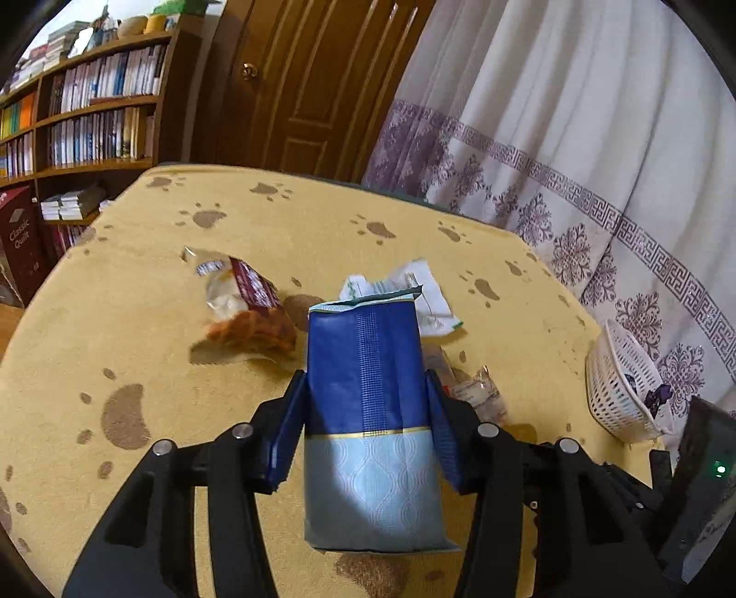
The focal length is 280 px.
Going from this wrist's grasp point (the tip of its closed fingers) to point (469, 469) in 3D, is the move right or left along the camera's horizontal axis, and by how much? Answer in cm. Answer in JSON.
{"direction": "right", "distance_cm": 2.9}

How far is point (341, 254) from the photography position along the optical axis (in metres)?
0.31

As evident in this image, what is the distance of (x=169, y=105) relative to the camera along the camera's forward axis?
2.161 feet

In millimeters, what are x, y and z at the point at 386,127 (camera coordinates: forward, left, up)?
(884, -75, 638)

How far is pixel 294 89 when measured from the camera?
2.940 ft

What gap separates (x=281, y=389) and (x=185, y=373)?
0.07 m

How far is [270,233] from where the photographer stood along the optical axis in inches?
11.68

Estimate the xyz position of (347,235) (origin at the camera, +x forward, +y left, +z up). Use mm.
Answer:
(344, 22, 84)

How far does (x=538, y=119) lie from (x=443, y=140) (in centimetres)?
32.5

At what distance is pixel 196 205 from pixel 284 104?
0.96m

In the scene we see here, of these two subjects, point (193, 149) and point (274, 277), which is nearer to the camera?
point (274, 277)

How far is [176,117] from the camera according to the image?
2.484ft

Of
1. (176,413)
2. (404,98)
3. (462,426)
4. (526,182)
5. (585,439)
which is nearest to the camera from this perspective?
(462,426)

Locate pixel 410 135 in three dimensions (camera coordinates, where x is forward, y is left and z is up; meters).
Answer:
(0.824, -0.150, 0.566)

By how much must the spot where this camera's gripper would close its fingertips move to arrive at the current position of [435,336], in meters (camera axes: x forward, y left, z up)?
(0.129, -0.066, 0.003)

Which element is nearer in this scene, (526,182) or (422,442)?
(422,442)

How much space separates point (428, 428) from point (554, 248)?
2.056 feet

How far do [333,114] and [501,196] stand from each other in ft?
2.69

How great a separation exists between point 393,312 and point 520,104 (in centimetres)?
77.0

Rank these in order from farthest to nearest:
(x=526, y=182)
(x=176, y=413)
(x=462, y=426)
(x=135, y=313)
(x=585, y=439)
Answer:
(x=526, y=182) → (x=585, y=439) → (x=135, y=313) → (x=176, y=413) → (x=462, y=426)

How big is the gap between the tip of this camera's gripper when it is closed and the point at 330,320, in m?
0.03

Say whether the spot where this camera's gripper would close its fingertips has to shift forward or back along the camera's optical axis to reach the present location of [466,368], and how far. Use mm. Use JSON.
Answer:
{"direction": "forward", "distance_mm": 111}

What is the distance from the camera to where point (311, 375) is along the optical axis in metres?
0.12

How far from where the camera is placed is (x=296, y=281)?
0.25 m

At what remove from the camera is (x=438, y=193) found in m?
0.75

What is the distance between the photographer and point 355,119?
3.413 ft

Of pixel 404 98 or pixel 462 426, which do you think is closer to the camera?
pixel 462 426
